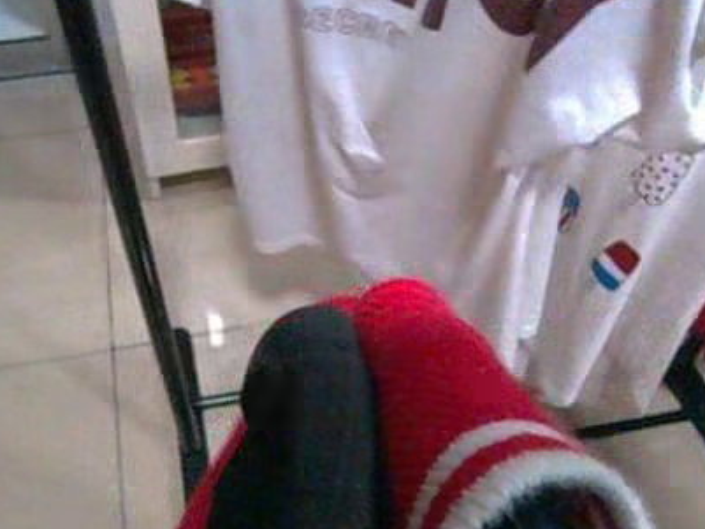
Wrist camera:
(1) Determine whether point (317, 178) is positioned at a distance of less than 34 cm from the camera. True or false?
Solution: false
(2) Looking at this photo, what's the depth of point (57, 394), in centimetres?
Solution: It's 90.3 cm away.
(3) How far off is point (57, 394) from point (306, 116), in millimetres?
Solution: It's about 551 mm.
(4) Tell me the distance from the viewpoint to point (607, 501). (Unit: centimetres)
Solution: Around 6.1 cm.
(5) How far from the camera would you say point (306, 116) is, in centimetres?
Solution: Its depth is about 58.7 cm.
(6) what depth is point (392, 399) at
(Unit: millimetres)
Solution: The depth is 71 mm.
